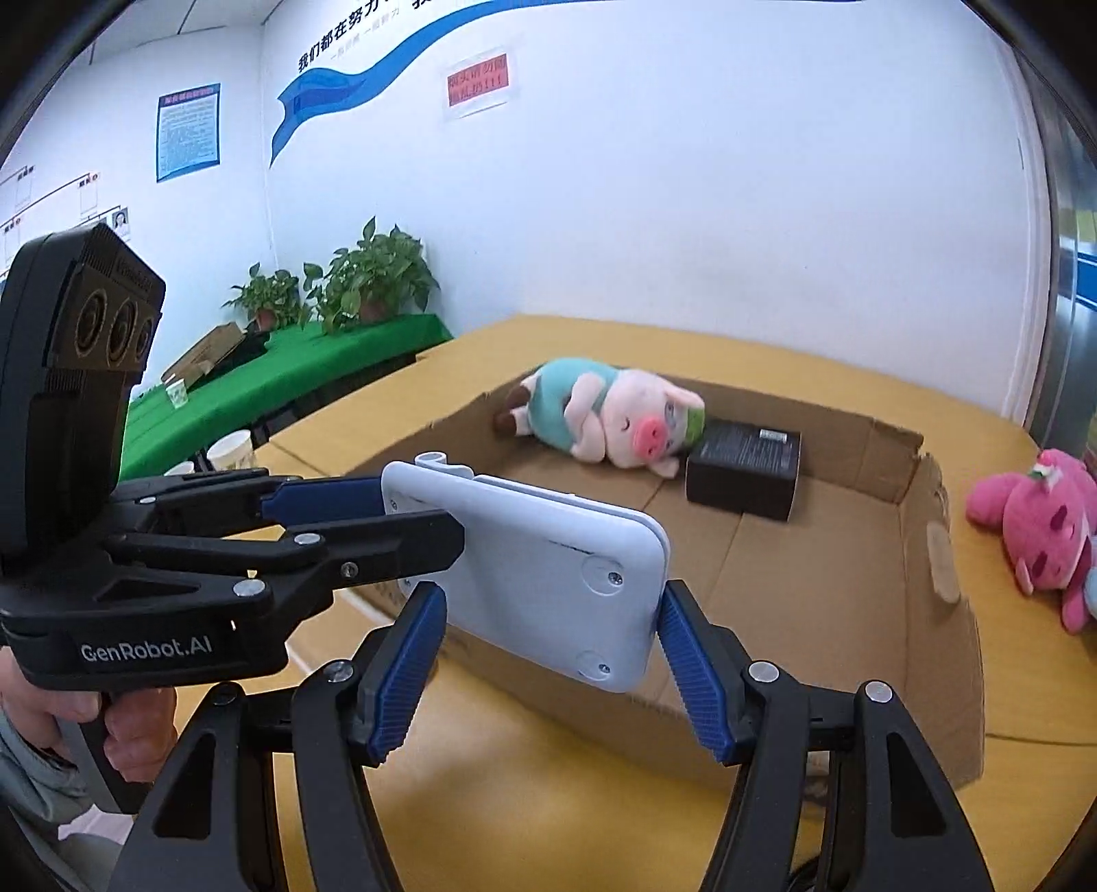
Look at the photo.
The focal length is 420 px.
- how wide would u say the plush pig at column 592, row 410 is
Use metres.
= 0.096
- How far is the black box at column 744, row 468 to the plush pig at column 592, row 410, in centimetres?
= 15.1
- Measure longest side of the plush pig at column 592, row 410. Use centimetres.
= 19.1
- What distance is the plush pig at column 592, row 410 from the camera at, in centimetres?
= 39.3
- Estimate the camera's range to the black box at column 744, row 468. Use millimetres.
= 326
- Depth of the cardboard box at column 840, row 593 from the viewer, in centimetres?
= 25.7
